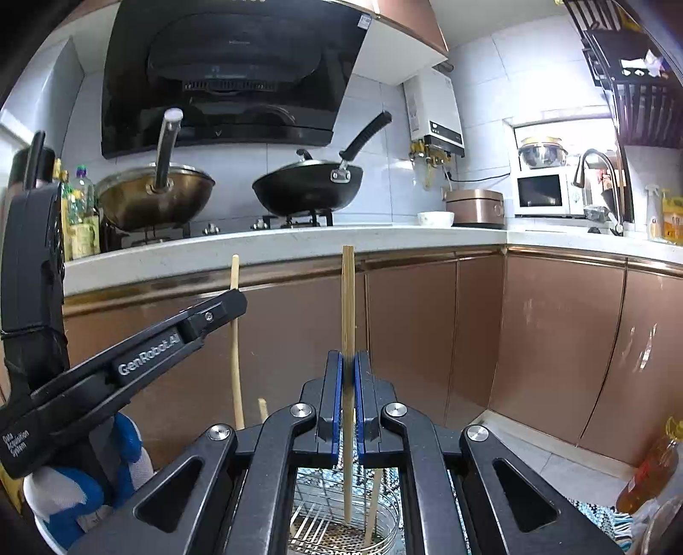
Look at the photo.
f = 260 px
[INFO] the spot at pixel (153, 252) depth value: 0.283 meters.
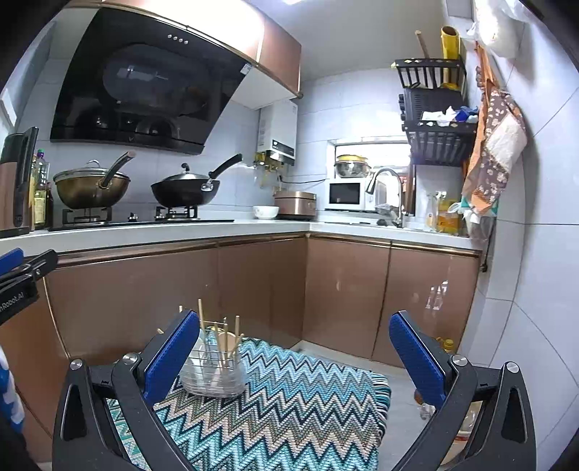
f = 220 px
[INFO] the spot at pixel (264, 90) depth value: 1.147 meters.
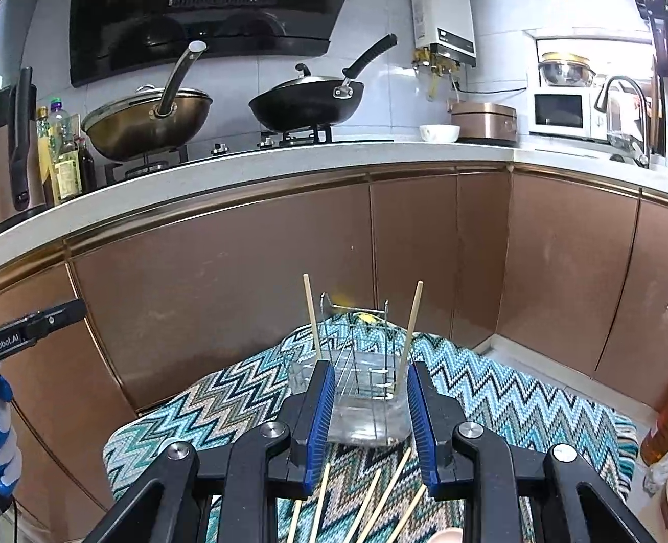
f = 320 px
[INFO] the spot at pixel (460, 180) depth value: 0.759 meters.
